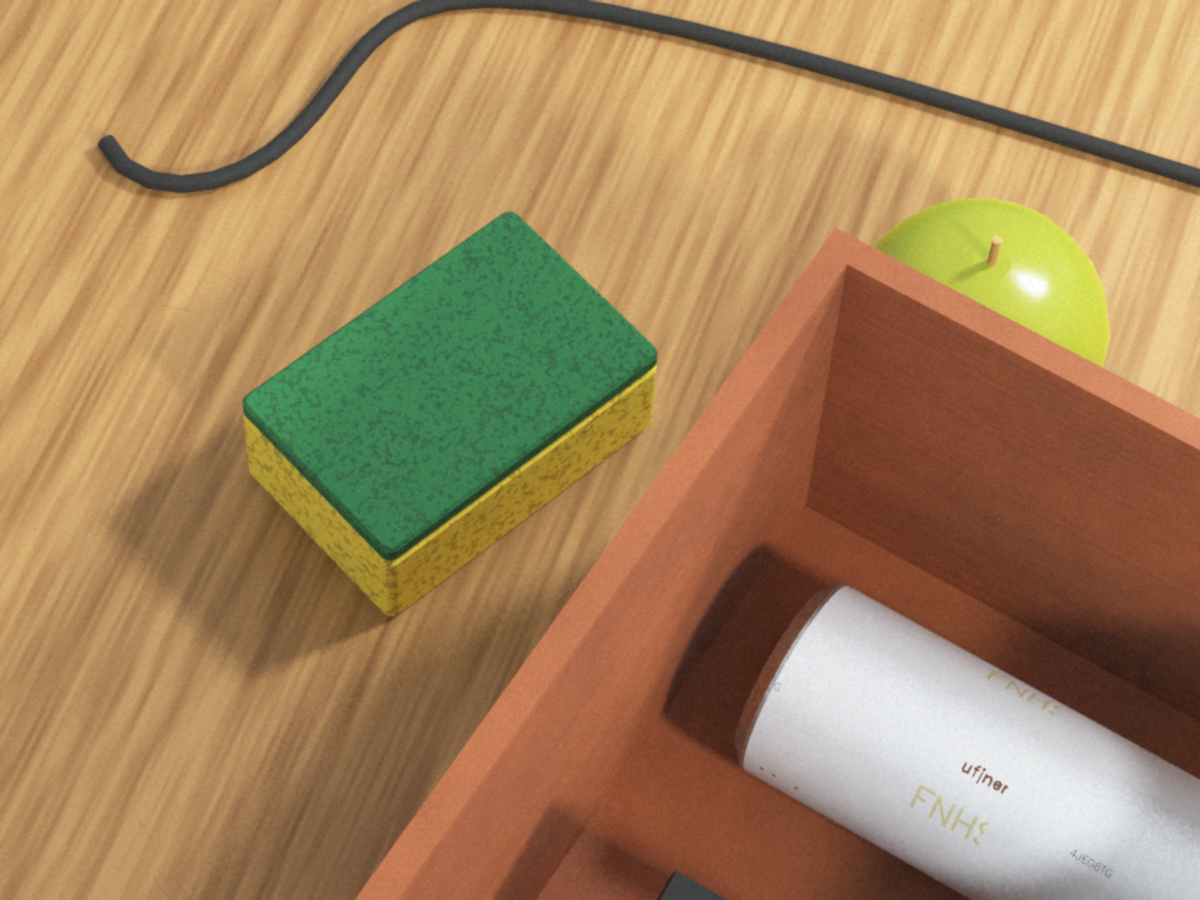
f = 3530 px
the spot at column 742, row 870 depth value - 88.9cm
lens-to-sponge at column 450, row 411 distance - 91.4cm
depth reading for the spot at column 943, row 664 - 86.3cm
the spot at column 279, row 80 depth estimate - 101.1cm
